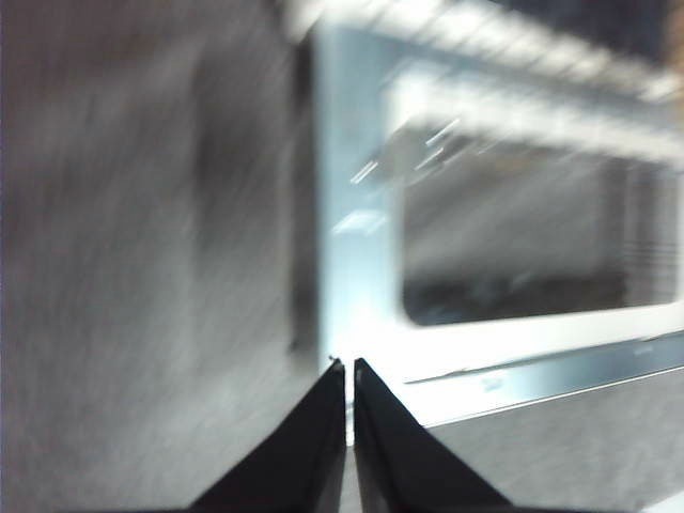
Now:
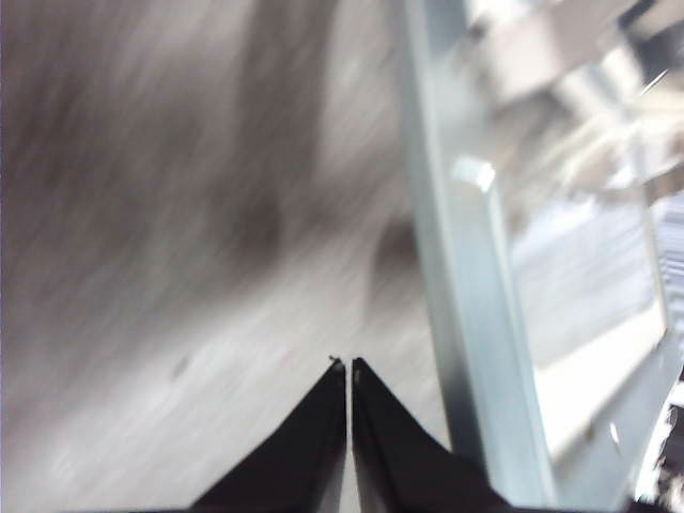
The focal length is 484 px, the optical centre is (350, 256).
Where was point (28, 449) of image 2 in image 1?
[217, 385]
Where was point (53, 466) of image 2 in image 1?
[232, 398]
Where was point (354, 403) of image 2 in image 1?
on the gripper
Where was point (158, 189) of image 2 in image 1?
[278, 232]
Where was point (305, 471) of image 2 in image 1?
on the gripper
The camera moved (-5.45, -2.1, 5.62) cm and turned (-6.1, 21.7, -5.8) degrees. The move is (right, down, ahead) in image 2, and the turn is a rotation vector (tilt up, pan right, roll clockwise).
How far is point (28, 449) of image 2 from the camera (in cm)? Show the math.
Match in image 1: (217, 385)
Lens distortion: small
Corrected for the turn = (217, 385) rotated by (6.1, -21.7, 5.8) degrees = (-22, 325)
Disparity in y = 325 − 449 = -124 px
Pixels from centre = 325 − 256 = 69 px
Depth = (focal length × move down − pixels from centre × move ahead) ÷ disparity = (484 × (-2.1) − 69 × 5.62) ÷ (-124) = (-1016.4 − 387.78) ÷ (-124) = -1404.18 ÷ (-124) = 11.3 cm
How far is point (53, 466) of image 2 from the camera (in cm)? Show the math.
Match in image 1: (232, 398)
Lens distortion: small
Corrected for the turn = (232, 398) rotated by (6.1, -21.7, 5.8) degrees = (-2, 340)
Disparity in y = 340 − 466 = -126 px
Pixels from centre = 340 − 256 = 84 px
Depth = (focal length × move down − pixels from centre × move ahead) ÷ disparity = (484 × (-2.1) − 84 × 5.62) ÷ (-126) = (-1016.4 − 472.08) ÷ (-126) = -1488.48 ÷ (-126) = 11.8 cm
